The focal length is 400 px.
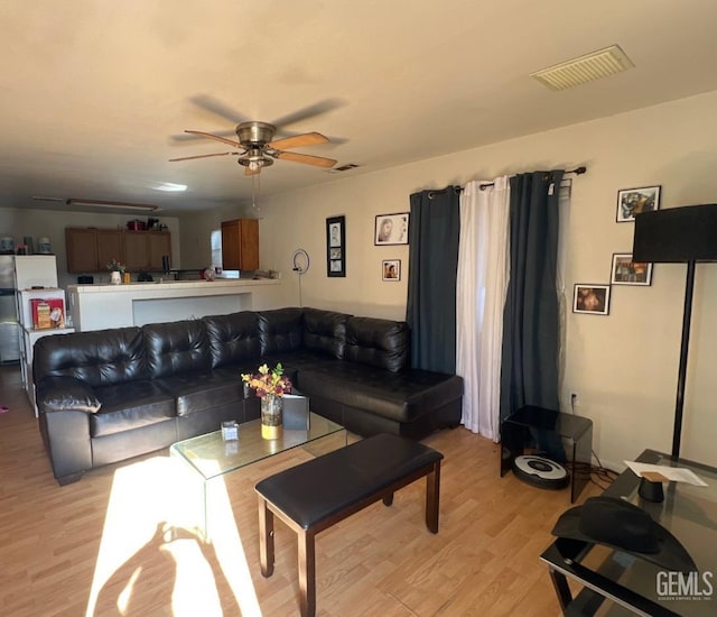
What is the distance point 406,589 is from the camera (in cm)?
183

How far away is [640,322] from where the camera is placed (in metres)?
2.67

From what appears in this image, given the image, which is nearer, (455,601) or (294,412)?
(455,601)

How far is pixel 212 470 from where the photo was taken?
2113 mm

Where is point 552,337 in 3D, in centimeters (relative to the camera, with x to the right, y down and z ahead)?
(143, 21, 295)

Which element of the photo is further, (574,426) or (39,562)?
(574,426)

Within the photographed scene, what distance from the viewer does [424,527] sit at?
7.36 ft

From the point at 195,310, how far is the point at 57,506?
3.42 m

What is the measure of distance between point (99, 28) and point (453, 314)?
2988mm

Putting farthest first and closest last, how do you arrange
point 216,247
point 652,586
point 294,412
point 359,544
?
1. point 216,247
2. point 294,412
3. point 359,544
4. point 652,586

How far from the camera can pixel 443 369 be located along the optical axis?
12.1ft

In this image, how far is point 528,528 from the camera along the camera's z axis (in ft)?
7.38

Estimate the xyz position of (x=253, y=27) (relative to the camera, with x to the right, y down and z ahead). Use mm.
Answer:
(-420, -1126, 1610)

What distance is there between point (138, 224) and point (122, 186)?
9.16ft

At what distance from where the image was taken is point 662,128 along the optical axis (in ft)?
8.18

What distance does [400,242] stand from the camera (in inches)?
161

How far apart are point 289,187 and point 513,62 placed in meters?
3.73

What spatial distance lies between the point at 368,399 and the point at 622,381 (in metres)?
1.81

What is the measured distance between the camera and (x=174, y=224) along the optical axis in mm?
8094

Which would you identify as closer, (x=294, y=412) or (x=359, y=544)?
(x=359, y=544)

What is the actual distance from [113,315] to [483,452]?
157 inches

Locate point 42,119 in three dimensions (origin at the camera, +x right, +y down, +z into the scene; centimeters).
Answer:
(-203, -121, 257)

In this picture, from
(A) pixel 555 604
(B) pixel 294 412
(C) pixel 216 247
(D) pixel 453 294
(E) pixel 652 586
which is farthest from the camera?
(C) pixel 216 247
